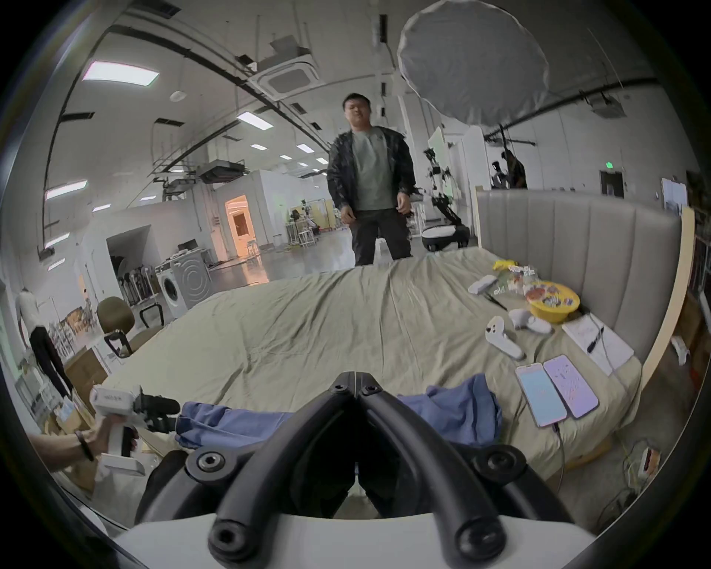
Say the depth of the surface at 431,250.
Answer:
about 2.889 meters
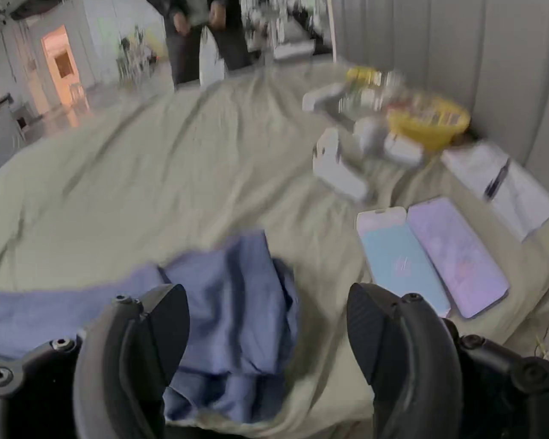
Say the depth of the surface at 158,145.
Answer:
about 0.521 meters
